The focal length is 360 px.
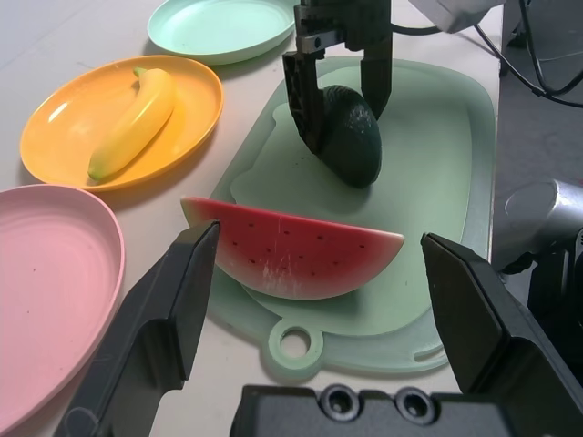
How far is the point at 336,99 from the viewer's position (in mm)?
283

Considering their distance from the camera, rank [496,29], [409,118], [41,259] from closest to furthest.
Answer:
1. [41,259]
2. [409,118]
3. [496,29]

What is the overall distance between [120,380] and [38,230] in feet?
0.96

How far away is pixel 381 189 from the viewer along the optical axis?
0.946 ft

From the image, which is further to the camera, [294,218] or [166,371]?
[294,218]

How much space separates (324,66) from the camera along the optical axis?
0.40m

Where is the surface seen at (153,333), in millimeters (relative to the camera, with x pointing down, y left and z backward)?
(25, 30, -79)

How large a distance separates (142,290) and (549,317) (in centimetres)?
53.1

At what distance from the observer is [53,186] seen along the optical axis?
297mm

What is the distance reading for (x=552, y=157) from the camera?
1.18m

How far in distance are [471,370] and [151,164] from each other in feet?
1.02

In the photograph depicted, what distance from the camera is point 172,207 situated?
30.4cm

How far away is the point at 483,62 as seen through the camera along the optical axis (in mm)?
370

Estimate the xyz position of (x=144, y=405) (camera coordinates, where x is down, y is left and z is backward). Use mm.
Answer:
(40, 31, -77)

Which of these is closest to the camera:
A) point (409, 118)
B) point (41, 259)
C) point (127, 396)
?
point (127, 396)

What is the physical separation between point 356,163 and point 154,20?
364 mm

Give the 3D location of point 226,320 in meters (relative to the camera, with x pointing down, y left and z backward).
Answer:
(0.066, 0.042, -0.235)

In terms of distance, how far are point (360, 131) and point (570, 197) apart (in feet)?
1.45

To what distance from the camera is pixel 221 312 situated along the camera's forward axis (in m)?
0.24

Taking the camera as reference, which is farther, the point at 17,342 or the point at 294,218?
the point at 17,342

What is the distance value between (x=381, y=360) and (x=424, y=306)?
0.04m

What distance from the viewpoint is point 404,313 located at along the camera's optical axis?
0.22 metres

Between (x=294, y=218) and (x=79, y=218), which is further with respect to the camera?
(x=79, y=218)
